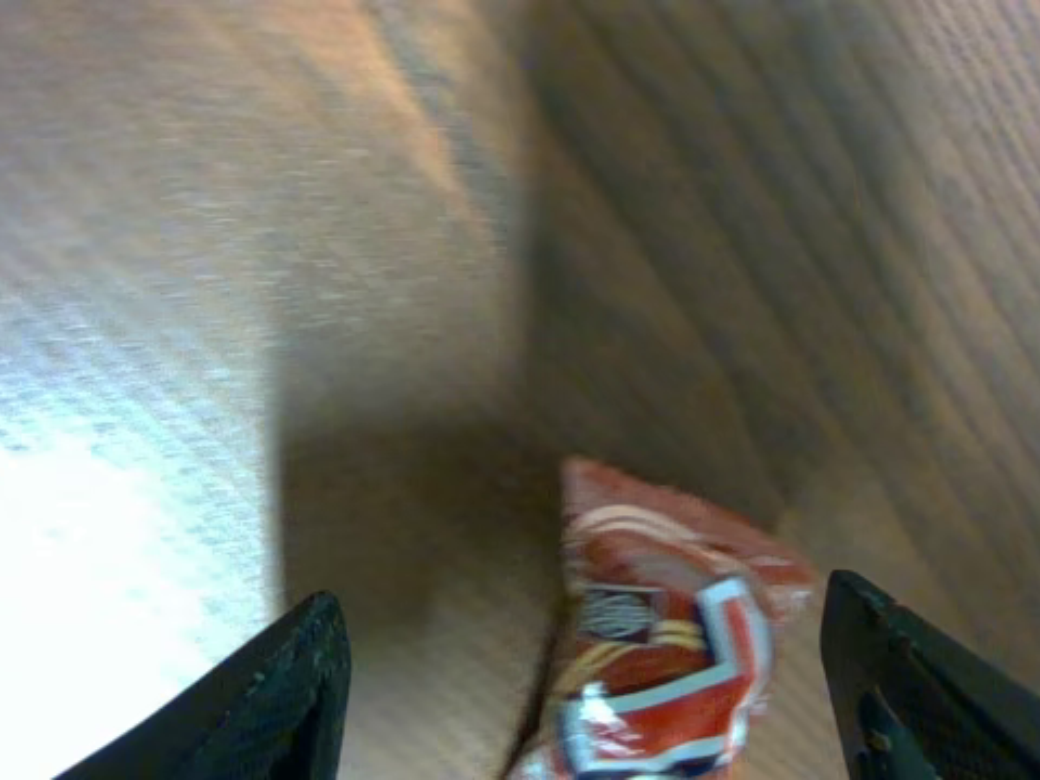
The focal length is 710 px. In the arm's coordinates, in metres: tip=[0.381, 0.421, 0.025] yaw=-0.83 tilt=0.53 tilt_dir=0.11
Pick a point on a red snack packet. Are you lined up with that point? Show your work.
Red snack packet: at (668, 629)
Spot straight below the gripper: (514, 585)
Error right in the image ~ 0.017 m
Error up in the image ~ -0.001 m
Image right, in the arm's axes = (cos(yaw), sin(yaw)) = (cos(-0.83), sin(-0.83)) = (0.675, -0.738)
Image up, in the arm's axes = (-sin(yaw), cos(yaw)) = (0.738, 0.675)
Move = error right * image right + error up * image up = 0.017 * (0.675, -0.738) + (-0.001) * (0.738, 0.675) = (0.011, -0.013) m
New position = tip + move = (0.381, 0.421) + (0.011, -0.013) = (0.392, 0.408) m
Length of the move = sqrt(0.011**2 + (-0.013)**2) = 0.017 m
Lined up (within 0.02 m)? 0.017 < 0.02, so yes
